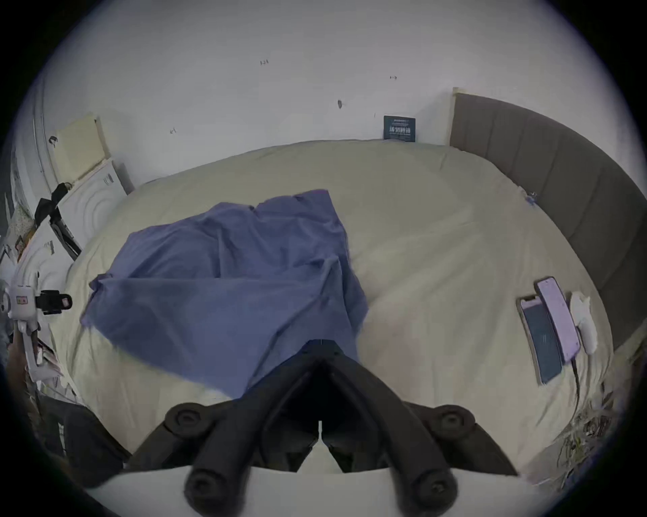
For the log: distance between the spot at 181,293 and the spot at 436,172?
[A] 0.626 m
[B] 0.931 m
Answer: [A] 0.626 m
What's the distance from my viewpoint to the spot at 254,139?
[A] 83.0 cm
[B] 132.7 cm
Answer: [A] 83.0 cm
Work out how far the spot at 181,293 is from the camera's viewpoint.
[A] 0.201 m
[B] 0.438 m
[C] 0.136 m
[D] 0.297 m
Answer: [A] 0.201 m
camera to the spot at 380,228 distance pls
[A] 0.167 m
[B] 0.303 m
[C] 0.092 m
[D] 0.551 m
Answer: [B] 0.303 m
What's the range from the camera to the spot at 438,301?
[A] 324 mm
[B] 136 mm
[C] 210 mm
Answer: [C] 210 mm
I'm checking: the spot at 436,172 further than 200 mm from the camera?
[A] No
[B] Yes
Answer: [B] Yes
